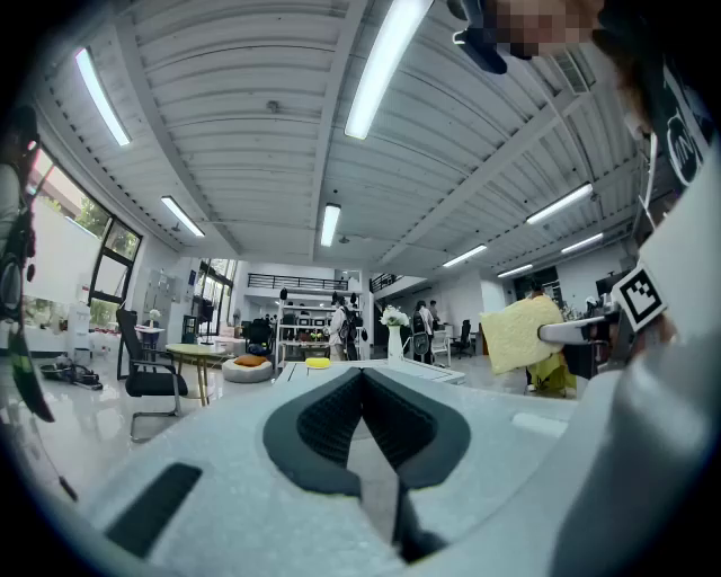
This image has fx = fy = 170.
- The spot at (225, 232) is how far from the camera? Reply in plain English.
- The range from the camera to the spot at (225, 232) is 294.8 cm.
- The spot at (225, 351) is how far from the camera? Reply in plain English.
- The range from the camera to the spot at (225, 351) is 355.6 cm.
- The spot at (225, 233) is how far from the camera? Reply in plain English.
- The range from the camera to the spot at (225, 233) is 296.8 cm.
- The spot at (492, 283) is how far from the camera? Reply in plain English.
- The range from the camera to the spot at (492, 283) is 498.1 cm.
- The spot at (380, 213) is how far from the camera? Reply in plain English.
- The range from the camera to the spot at (380, 213) is 282.1 cm.
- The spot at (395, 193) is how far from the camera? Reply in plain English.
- The range from the camera to the spot at (395, 193) is 234.3 cm.
